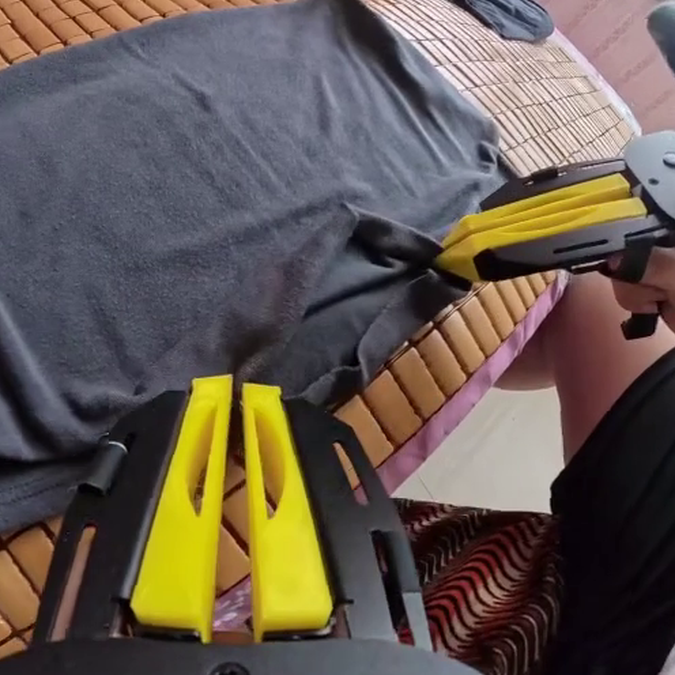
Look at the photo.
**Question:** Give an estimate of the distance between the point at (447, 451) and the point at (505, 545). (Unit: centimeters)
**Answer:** 69.5 cm

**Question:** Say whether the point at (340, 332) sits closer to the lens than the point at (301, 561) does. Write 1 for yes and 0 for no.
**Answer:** 0

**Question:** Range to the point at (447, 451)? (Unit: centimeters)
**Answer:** 106.8 cm

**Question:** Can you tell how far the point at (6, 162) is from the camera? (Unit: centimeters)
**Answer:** 17.2 cm

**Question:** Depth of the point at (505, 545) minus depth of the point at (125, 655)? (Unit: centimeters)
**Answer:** 35.2 cm

